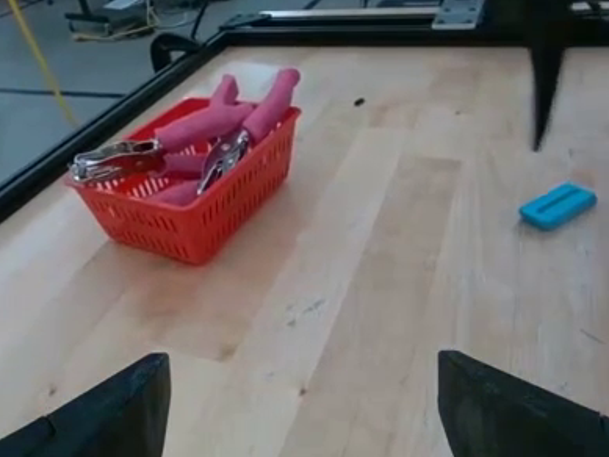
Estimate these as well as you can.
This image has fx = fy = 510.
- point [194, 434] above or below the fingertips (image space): below
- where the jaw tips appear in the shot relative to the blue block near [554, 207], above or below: below
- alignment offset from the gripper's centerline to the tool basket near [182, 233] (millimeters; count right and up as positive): -55, -27
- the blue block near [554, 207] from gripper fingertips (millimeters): 296
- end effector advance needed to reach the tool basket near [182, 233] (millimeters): 218
